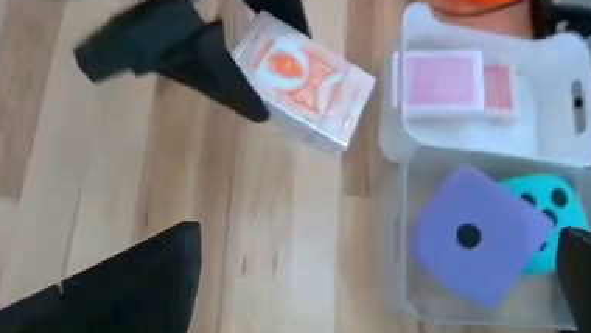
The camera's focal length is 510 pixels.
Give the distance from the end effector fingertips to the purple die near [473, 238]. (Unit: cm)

Approx. 26.0cm.

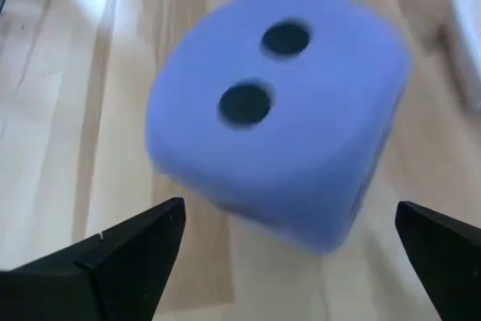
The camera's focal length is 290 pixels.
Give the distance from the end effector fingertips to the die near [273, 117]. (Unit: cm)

Approx. 4.0cm.

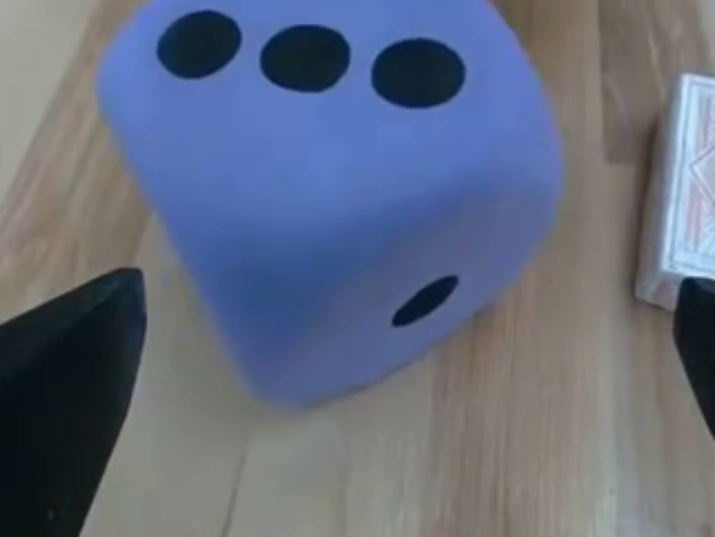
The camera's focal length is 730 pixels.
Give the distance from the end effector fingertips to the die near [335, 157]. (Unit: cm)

Approx. 2.7cm.

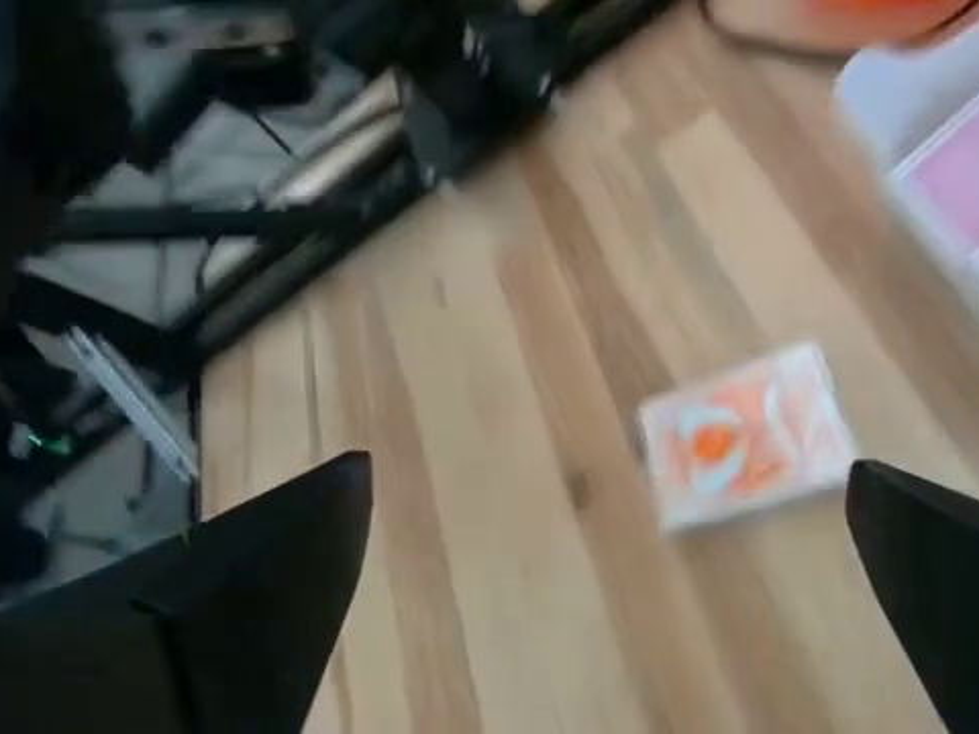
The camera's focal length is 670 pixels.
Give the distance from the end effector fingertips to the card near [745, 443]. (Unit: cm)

Approx. 21.3cm.

